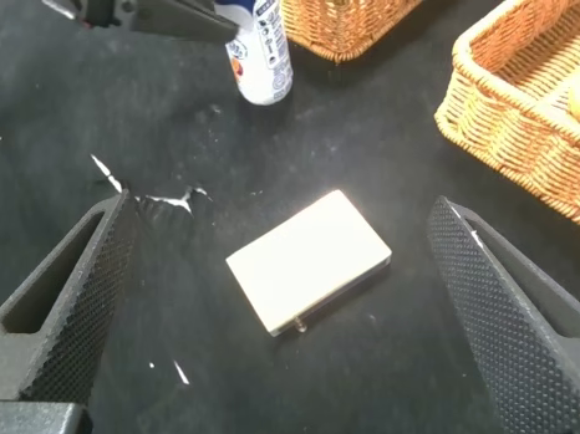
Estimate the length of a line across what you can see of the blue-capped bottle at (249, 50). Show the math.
Real size ~ 4.8 cm
Opposite edges: (228, 55), (287, 43)
Size in pixels = sqrt((287 - 228)**2 + (55 - 43)**2) = 60 px
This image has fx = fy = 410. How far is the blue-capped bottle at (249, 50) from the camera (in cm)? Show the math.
Depth = focal length * real size / size in pixels = 410 * 4.8 / 60 = 32.8 cm
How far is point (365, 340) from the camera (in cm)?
26.2
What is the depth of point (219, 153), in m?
0.36
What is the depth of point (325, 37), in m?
0.36
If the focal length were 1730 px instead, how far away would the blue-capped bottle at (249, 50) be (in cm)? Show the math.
Depth = focal length * real size / size in pixels = 1730 * 4.8 / 60 = 138.4 cm
